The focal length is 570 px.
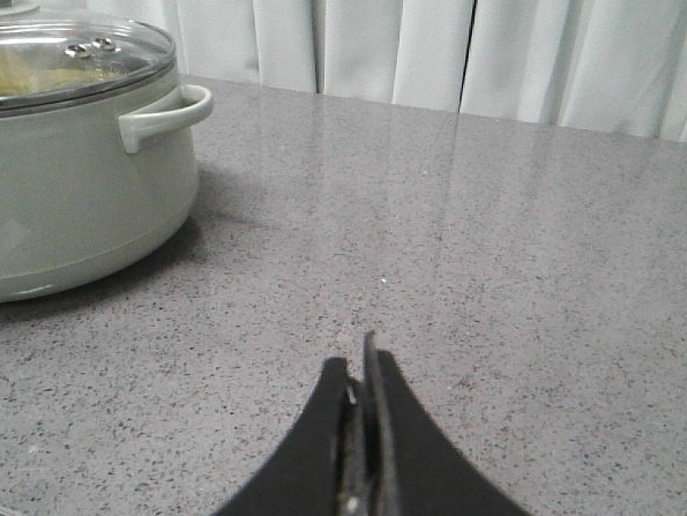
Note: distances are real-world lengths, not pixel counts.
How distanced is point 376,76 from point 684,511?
622 millimetres

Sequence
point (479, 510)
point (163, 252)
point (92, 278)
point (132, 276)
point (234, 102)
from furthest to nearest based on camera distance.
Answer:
1. point (234, 102)
2. point (163, 252)
3. point (132, 276)
4. point (92, 278)
5. point (479, 510)

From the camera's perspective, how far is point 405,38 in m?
0.72

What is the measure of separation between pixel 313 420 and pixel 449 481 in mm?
24

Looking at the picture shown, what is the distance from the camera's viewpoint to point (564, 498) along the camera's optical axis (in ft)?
0.92

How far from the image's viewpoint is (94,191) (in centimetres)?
35.5

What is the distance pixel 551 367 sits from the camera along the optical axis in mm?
355

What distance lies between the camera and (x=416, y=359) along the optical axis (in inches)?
13.99

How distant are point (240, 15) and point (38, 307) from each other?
0.53m

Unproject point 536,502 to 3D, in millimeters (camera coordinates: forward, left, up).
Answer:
(277, -92, -117)

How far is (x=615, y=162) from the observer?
0.63 metres

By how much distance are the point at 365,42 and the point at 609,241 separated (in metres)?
0.42

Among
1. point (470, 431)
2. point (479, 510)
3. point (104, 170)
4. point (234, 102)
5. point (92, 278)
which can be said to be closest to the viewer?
point (479, 510)

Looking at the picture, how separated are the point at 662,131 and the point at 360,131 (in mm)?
371

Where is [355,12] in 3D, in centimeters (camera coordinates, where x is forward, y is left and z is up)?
(72.5, -1.5, 31.6)

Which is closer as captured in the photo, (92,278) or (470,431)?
(470,431)

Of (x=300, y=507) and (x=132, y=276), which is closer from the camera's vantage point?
(x=300, y=507)

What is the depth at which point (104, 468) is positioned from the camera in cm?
28.4

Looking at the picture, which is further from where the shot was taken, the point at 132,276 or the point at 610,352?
the point at 132,276

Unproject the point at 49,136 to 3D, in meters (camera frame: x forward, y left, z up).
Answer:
(0.323, 0.165, 0.068)

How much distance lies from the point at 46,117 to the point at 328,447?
12.02 inches

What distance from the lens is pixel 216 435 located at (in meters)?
0.30

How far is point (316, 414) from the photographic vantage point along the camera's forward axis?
8.9 centimetres
